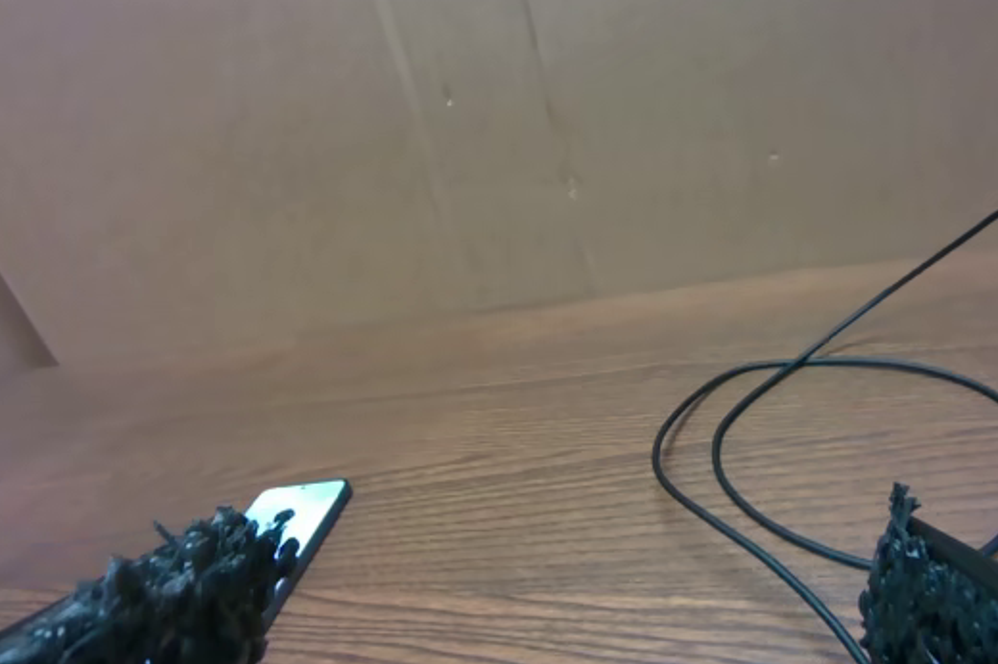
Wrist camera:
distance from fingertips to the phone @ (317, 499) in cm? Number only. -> 39.1
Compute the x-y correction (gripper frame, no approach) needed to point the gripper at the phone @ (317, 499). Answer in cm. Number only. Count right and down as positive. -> [-18.2, 22.2]
